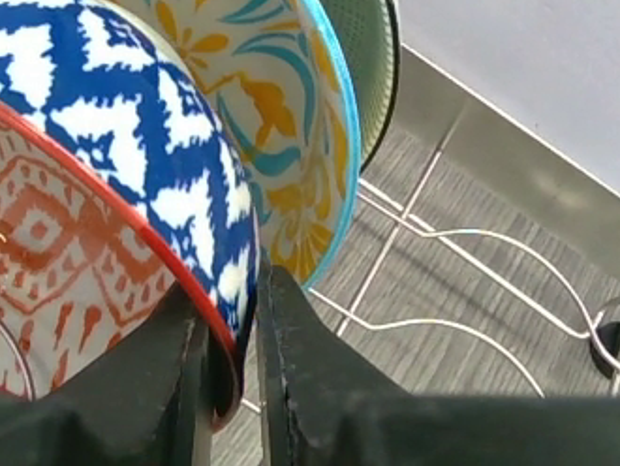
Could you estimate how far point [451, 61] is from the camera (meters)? The depth is 0.402 meters.
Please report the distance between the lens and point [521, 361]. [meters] 0.289 meters from the camera.
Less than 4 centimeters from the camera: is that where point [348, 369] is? no
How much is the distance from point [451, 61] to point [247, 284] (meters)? Close to 0.307 meters.
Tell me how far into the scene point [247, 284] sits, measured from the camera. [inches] 4.9 inches, roughly.
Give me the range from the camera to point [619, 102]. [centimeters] Estimated at 36.7 centimeters.
